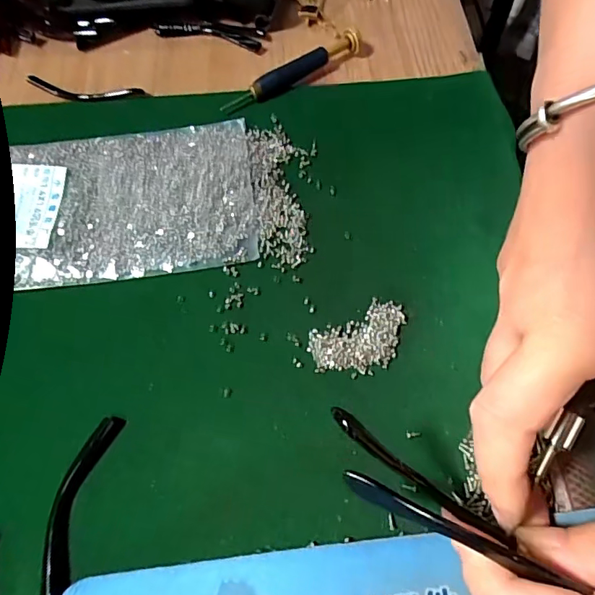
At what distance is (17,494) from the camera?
19.9 cm

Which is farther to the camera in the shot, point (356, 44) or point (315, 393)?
point (356, 44)

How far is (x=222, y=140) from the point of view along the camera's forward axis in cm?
27.5

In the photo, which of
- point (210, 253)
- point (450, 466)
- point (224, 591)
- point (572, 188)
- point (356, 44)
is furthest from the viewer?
point (356, 44)

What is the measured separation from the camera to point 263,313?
232 mm

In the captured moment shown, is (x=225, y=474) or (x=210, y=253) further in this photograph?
(x=210, y=253)

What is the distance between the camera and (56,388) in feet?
0.72

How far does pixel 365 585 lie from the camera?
0.18 meters

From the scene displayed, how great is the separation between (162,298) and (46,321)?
53 mm

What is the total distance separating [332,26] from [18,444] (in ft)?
0.97

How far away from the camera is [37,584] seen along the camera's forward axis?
184 mm

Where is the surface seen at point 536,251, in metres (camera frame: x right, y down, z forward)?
(0.070, -0.013, 0.149)

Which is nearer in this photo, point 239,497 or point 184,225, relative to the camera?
point 239,497

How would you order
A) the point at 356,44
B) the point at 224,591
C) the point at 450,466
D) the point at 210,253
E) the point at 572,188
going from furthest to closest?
the point at 356,44 → the point at 210,253 → the point at 450,466 → the point at 224,591 → the point at 572,188

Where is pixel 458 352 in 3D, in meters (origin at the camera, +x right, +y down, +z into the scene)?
(0.071, 0.024, 0.222)

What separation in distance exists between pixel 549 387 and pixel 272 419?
0.11 meters

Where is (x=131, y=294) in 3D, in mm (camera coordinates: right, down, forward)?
(-78, -2, 238)

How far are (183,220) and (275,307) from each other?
0.215ft

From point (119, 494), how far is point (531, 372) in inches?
6.21

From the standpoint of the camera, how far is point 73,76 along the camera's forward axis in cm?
31.2

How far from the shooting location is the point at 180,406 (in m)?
0.21

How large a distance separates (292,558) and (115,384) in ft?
0.34

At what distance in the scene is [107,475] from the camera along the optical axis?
20.3 centimetres
